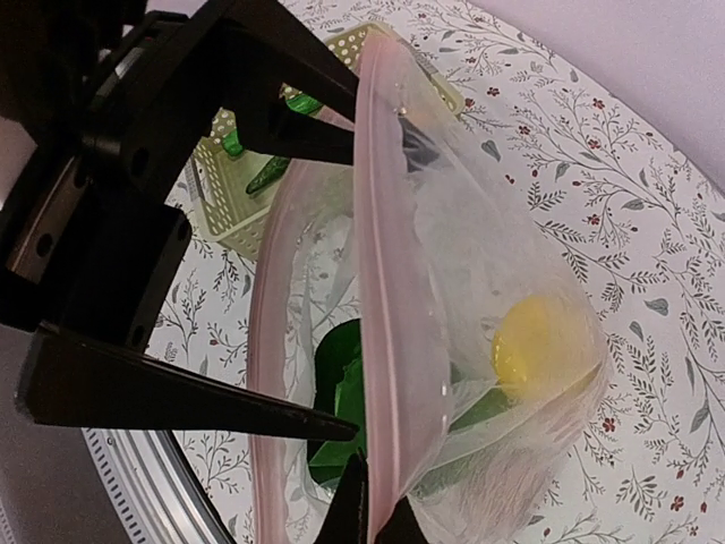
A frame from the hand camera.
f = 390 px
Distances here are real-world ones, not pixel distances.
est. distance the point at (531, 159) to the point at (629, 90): 20.4cm
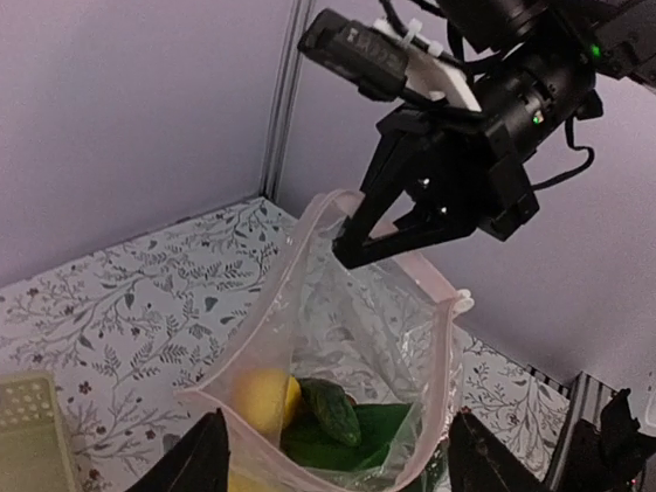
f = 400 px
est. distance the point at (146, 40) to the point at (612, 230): 73.5cm
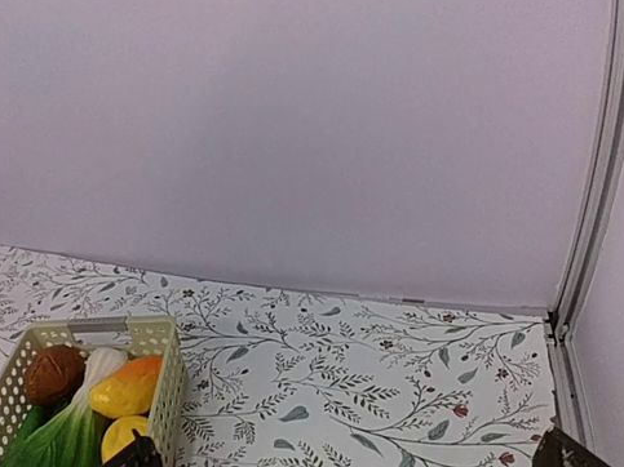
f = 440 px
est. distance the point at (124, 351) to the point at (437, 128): 43.6cm
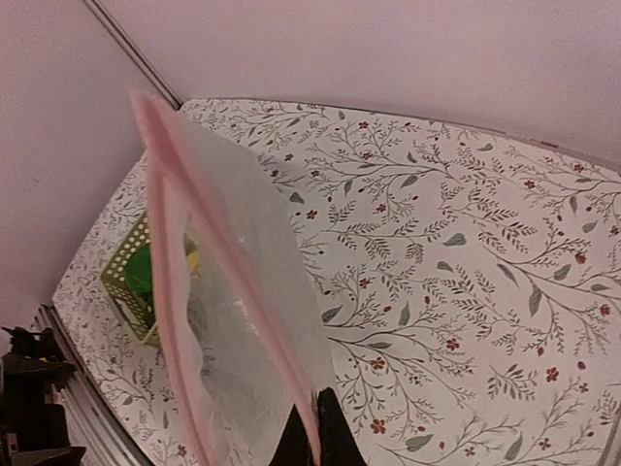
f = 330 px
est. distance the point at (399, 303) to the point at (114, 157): 87.9cm
